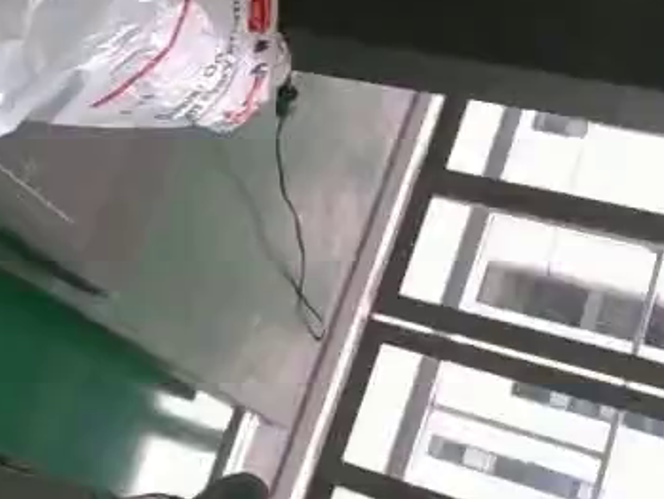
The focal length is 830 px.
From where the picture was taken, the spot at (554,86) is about 0.39 m away.
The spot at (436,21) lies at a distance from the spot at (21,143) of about 0.20 m.
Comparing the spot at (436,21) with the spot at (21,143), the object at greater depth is the spot at (436,21).
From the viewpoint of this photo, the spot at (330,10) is 0.43 m away.
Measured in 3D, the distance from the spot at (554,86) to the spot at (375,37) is 0.09 m.
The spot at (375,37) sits 0.42 m from the camera.
